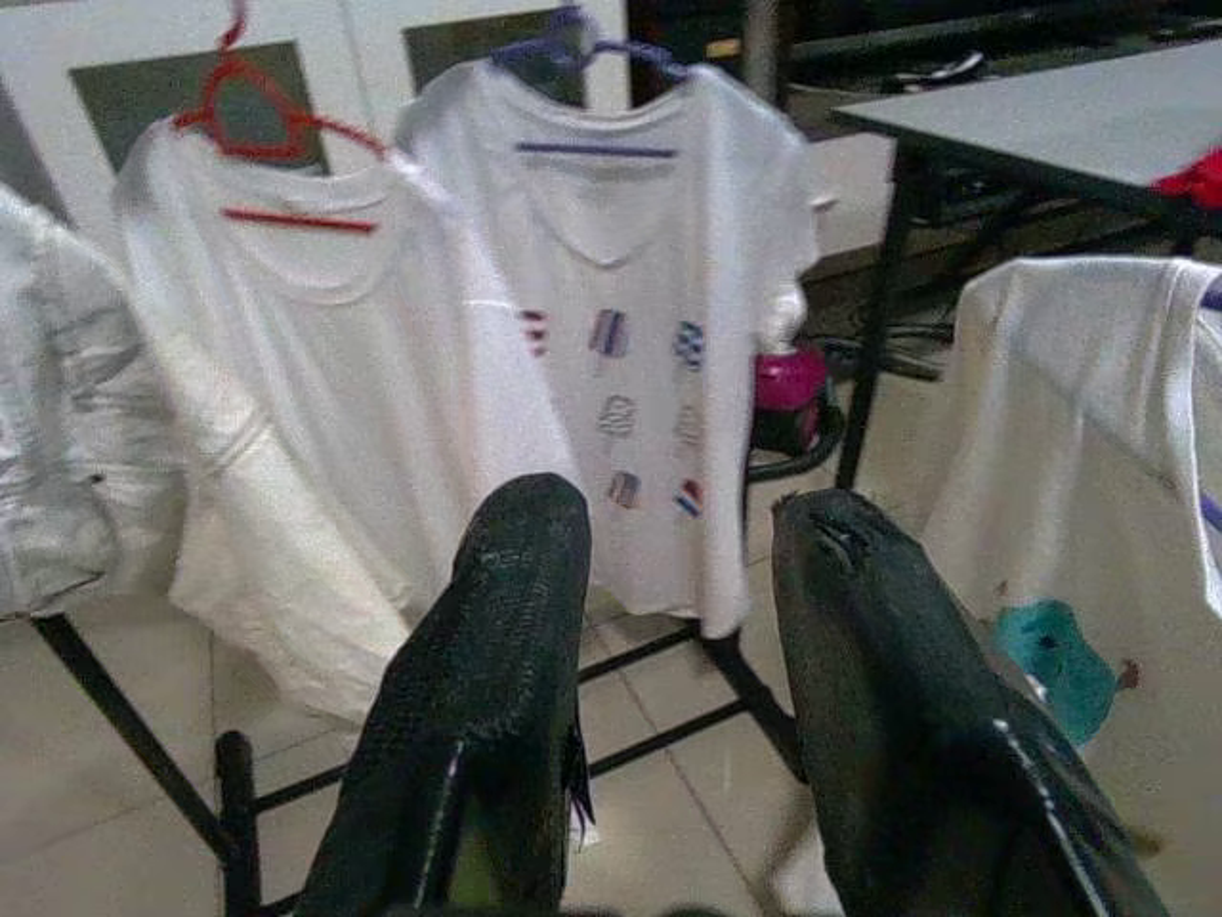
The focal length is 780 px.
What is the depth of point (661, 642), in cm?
109.1
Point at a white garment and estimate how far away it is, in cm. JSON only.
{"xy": [652, 268], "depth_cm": 64.1}
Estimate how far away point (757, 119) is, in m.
0.555
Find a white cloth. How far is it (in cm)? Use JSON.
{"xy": [337, 363], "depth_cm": 57.5}
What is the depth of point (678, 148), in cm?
57.7
